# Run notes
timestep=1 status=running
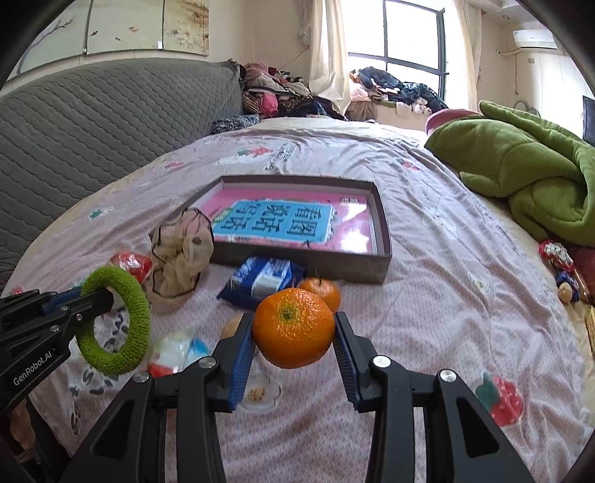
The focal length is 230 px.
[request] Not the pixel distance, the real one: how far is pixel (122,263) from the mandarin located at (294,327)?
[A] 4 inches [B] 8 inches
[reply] B
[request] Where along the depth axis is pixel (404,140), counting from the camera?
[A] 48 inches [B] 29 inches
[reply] B
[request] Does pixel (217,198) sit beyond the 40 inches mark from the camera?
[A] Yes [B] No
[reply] B
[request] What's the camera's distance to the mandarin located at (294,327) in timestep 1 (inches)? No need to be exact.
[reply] 4 inches.
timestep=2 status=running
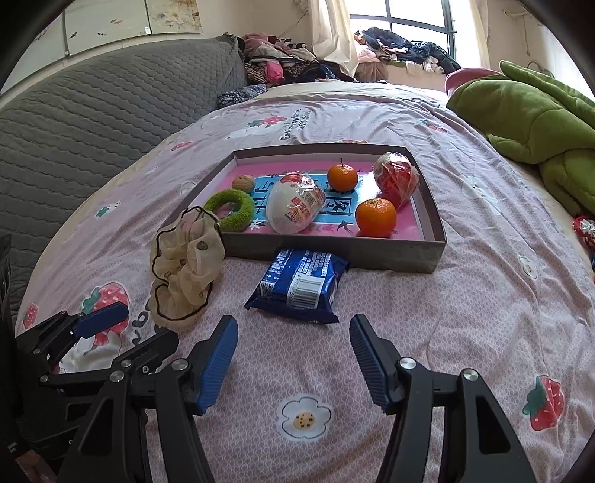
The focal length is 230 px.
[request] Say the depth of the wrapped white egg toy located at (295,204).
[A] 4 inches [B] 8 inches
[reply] B
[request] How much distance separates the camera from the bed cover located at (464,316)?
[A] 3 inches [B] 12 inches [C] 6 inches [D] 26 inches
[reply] C
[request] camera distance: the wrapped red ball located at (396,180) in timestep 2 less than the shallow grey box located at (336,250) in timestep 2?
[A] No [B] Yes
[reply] A
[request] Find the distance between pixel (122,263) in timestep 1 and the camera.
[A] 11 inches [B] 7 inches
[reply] B
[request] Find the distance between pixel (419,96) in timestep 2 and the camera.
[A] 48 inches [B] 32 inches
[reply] B
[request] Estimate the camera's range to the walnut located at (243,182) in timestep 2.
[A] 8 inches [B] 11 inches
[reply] B
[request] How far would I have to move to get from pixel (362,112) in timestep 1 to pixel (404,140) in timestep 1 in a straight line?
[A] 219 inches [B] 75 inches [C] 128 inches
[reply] B
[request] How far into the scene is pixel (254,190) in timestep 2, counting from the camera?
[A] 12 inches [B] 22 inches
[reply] A
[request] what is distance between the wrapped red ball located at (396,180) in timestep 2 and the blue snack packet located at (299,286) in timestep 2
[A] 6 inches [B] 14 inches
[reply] A
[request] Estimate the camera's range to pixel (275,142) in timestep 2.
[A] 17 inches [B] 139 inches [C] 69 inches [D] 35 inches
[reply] A
